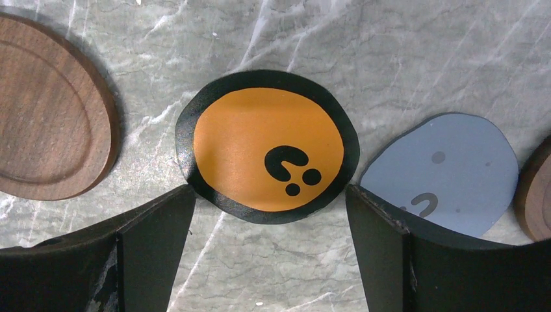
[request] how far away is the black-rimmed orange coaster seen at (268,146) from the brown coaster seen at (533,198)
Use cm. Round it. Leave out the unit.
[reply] 14
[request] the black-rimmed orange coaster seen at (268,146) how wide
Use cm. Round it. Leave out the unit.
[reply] 9
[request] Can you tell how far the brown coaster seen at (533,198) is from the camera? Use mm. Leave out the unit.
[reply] 147
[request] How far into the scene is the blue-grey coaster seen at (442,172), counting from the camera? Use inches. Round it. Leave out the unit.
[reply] 6
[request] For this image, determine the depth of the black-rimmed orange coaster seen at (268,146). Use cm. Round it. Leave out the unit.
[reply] 14
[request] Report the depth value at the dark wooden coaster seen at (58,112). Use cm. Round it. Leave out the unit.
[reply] 13
